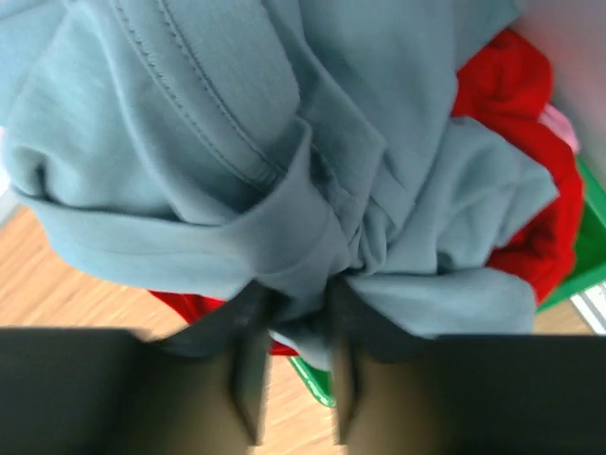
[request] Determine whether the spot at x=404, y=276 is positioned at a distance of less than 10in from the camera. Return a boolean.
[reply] true
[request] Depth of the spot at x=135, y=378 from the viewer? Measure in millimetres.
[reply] 39
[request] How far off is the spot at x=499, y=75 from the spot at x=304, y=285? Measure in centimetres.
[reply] 15.7
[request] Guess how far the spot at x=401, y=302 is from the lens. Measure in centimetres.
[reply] 14.8
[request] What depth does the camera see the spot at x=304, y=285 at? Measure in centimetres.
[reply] 11.6
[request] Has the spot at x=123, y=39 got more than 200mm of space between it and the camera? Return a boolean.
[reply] false
